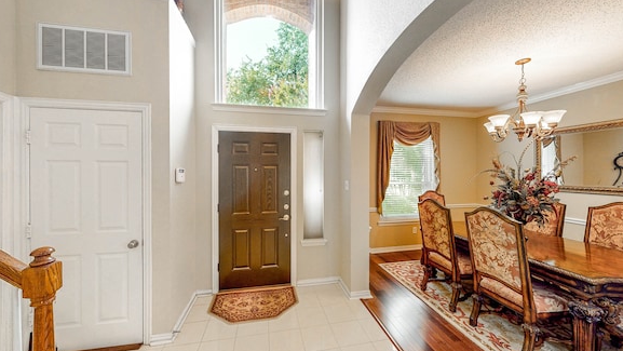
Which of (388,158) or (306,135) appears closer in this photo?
(306,135)

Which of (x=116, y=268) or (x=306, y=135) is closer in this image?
(x=116, y=268)

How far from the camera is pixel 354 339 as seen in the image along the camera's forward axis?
7.04 feet

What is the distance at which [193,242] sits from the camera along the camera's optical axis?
2820 mm

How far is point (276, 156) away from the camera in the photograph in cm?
305

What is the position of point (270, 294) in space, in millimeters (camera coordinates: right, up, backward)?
(-497, -1428, -2903)

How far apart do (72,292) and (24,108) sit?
1.50 metres

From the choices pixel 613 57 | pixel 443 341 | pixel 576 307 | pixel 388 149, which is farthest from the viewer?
pixel 388 149

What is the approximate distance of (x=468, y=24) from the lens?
6.81 ft

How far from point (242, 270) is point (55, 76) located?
2568 mm

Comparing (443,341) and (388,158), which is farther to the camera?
(388,158)

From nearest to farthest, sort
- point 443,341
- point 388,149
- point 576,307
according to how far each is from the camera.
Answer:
point 576,307
point 443,341
point 388,149

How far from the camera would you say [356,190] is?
9.25ft

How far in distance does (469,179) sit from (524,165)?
0.88 metres

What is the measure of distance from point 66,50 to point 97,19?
347 mm

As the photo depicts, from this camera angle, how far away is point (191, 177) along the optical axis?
2.74m

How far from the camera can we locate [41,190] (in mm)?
1878

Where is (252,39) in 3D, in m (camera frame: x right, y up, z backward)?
(-0.81, 1.85, -3.22)

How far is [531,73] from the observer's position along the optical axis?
3.07 meters

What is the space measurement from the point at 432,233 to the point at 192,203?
9.33ft

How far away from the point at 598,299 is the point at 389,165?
9.64 ft

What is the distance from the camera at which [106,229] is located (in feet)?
6.50

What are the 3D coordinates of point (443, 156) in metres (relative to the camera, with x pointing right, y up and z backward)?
(2.58, 0.39, -4.75)
